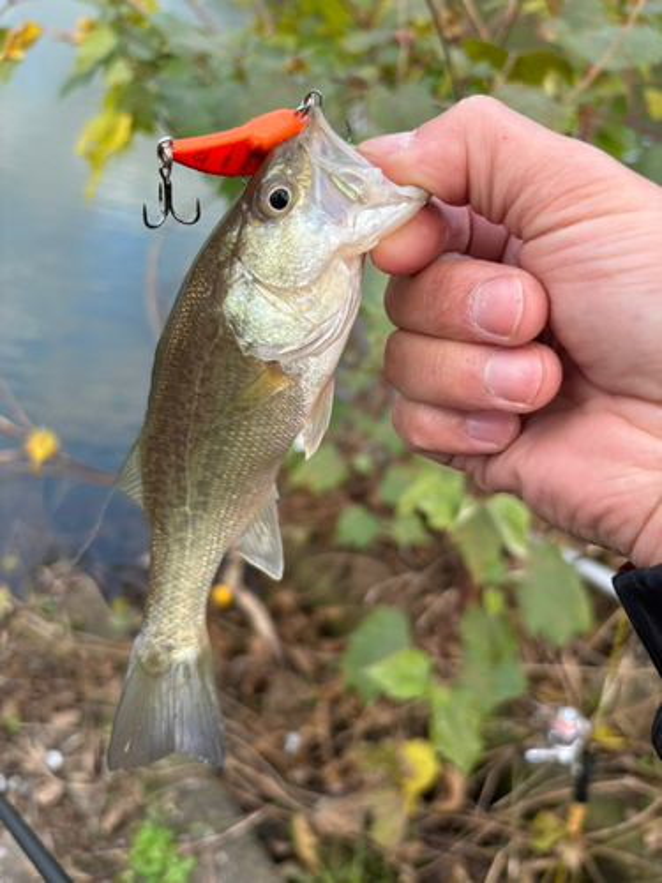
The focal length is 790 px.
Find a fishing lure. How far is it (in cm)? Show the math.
Location: (226, 152)
Edge pixels: (143, 205), (320, 101)
Apparent size = √((320 - 143)² + (205 - 101)²) = 205 px
True size ≈ 4.7 cm
Distance from the camera = focal length × true size / apparent size = 790 × 4.7 / 205 = 18.1 cm
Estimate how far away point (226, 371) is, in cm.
20.8
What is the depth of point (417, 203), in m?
0.20
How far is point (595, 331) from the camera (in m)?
0.21
